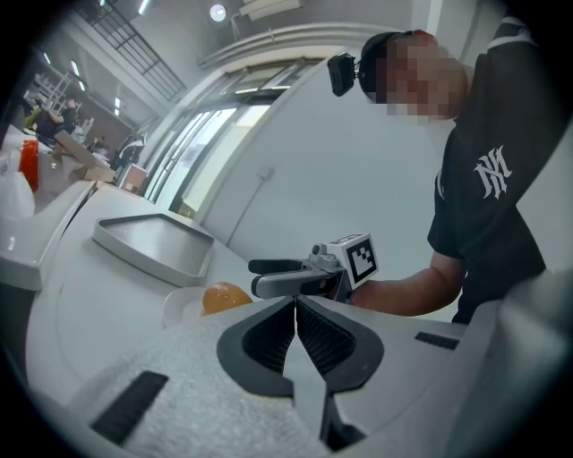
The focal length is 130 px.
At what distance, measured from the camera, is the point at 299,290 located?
15.4cm

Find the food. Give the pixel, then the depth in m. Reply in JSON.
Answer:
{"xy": [225, 296], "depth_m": 0.189}

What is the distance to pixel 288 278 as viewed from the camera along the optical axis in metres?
0.152

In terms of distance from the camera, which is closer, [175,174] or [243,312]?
[243,312]

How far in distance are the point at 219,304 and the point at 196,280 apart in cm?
10.4

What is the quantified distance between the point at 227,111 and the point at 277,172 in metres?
2.052

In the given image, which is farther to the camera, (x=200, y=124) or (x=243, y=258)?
(x=200, y=124)

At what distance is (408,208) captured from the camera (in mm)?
598

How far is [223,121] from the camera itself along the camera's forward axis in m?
1.649

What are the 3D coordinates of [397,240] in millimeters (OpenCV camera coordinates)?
(563, 60, 589)

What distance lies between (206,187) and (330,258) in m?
1.651

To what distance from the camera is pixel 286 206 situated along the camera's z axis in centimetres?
77.7

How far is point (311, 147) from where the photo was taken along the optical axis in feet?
2.700

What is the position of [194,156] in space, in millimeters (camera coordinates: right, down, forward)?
(-1350, -1028, 1568)

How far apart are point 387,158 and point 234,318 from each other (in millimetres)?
1013

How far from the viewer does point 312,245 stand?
696 mm

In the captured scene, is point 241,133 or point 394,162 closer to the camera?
point 394,162

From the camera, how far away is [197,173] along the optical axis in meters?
1.518
